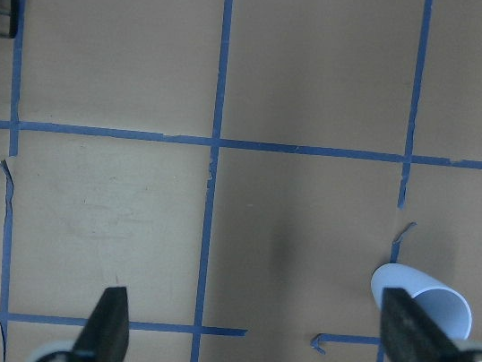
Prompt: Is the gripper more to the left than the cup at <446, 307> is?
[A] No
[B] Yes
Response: [B] Yes

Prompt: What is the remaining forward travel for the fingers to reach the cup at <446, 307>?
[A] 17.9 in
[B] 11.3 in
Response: [B] 11.3 in

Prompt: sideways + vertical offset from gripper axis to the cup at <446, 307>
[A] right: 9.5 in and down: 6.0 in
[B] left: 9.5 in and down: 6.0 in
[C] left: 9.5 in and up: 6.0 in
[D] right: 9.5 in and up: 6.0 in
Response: [A] right: 9.5 in and down: 6.0 in

